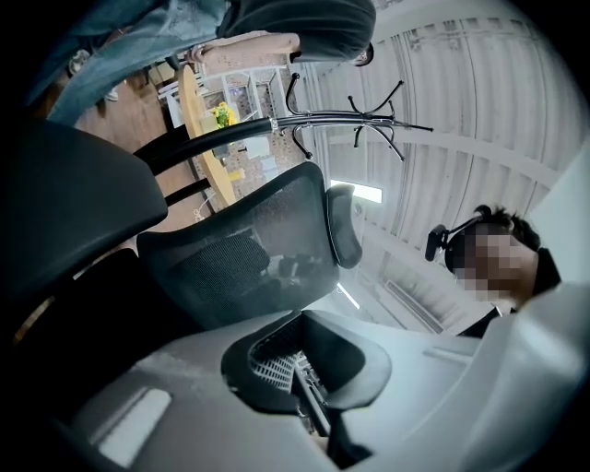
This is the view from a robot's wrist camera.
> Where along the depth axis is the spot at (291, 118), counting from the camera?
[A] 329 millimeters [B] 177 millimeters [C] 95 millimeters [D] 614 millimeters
[A]
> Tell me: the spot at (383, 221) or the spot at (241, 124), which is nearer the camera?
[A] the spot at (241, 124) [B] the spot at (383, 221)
[A]
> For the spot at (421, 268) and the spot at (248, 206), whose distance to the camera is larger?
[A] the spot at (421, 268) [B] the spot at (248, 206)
[A]
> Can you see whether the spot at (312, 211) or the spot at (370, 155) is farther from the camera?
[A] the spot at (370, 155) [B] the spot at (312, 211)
[A]
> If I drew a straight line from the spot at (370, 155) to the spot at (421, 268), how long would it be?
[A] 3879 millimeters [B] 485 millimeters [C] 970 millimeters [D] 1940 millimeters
[D]
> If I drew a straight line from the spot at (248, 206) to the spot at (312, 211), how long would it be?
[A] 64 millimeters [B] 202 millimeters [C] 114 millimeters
[B]
